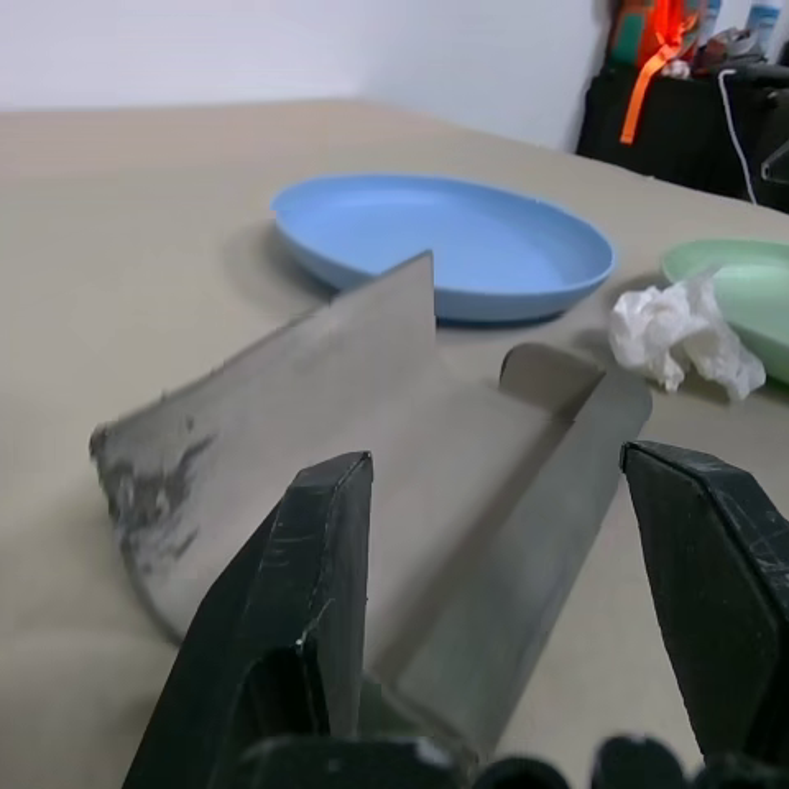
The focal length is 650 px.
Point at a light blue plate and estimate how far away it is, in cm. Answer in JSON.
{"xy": [516, 258], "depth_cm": 38.5}
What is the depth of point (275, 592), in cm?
6.6
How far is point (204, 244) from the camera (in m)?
0.35
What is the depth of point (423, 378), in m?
0.24
